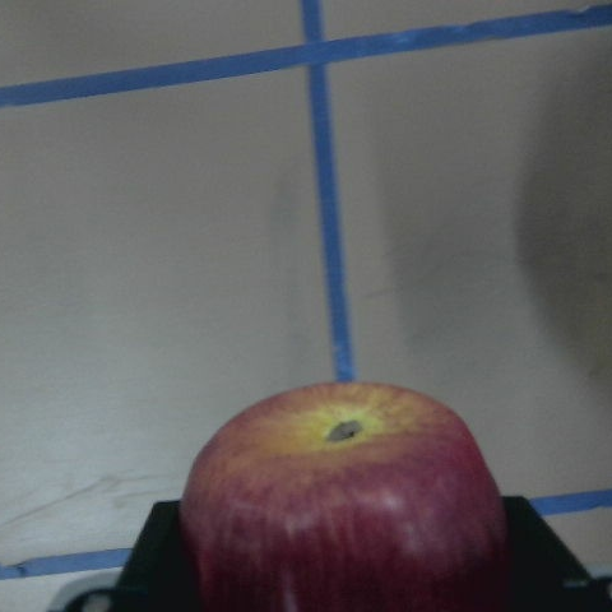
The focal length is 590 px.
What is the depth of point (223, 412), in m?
0.299
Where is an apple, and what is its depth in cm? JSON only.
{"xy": [339, 496], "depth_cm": 12.1}
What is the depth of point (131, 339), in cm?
29.6
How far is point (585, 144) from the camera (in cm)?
28.6
